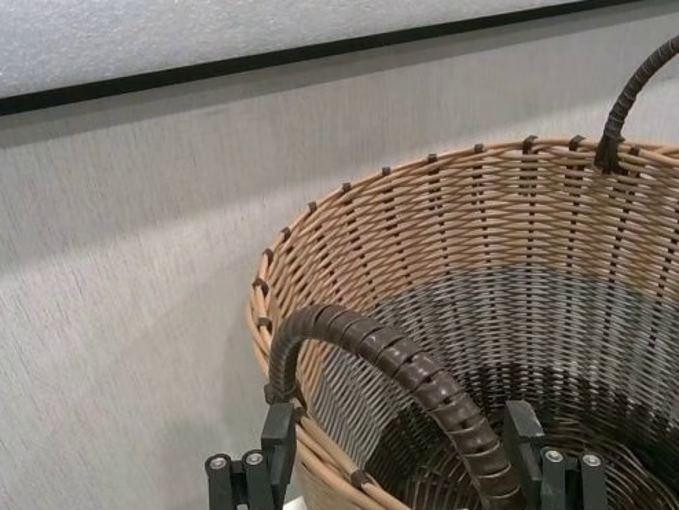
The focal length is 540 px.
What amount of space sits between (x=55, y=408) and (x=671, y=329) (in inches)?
20.81

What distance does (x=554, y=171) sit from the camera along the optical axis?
1.418ft

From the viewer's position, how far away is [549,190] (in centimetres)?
44.1

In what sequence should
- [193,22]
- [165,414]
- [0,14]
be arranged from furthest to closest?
[165,414]
[193,22]
[0,14]

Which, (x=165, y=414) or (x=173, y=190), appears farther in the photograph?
(x=165, y=414)

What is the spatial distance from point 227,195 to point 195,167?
0.040 meters

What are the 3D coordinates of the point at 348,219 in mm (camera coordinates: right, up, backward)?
(8, 29, -445)

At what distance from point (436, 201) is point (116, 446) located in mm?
389

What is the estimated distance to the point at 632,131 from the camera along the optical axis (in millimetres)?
768

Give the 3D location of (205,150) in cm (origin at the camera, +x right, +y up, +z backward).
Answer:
(-11.1, 8.7, -45.6)

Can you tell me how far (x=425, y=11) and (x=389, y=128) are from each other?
11.4 centimetres

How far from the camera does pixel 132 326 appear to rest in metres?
0.492

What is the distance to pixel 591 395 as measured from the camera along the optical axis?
1.635 ft

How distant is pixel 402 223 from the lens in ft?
1.534

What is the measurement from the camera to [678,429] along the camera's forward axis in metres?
0.441

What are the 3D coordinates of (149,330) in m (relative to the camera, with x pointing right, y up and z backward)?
(-0.174, -0.069, -0.501)

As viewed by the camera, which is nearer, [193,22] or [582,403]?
[193,22]

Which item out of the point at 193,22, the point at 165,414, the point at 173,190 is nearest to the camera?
the point at 193,22

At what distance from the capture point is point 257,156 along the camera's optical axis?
0.483 meters

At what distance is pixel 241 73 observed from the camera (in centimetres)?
44.5

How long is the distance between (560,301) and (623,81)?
399 millimetres

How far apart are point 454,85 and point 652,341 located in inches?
12.34

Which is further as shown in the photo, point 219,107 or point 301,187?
point 301,187
